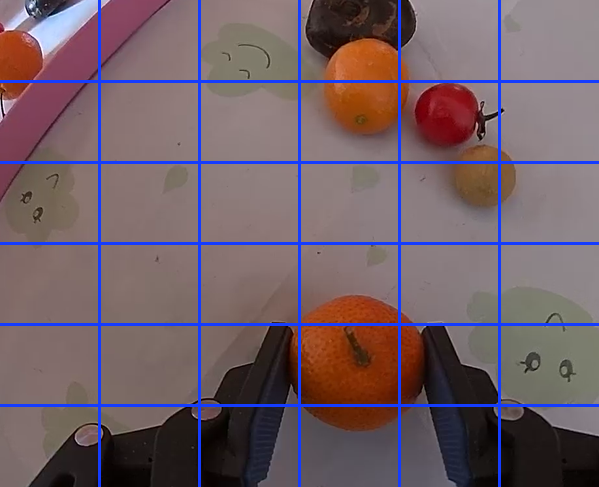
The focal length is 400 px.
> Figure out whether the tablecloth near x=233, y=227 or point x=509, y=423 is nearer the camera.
Point x=509, y=423, by the look of it.
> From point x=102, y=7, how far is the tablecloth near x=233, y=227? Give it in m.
0.140 m
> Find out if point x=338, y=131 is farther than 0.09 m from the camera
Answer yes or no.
Yes.
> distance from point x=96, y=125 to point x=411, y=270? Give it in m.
Close to 0.162 m.
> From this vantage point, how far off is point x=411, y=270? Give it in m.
Around 0.138 m.
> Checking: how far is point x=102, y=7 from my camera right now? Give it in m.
Roughly 0.164 m from the viewpoint.
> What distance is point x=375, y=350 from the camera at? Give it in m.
It's about 0.092 m away.
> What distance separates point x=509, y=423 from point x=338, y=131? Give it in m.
They're about 0.128 m apart.
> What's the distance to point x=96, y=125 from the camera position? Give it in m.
About 0.176 m.
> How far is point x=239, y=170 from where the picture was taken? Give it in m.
0.159 m, roughly.
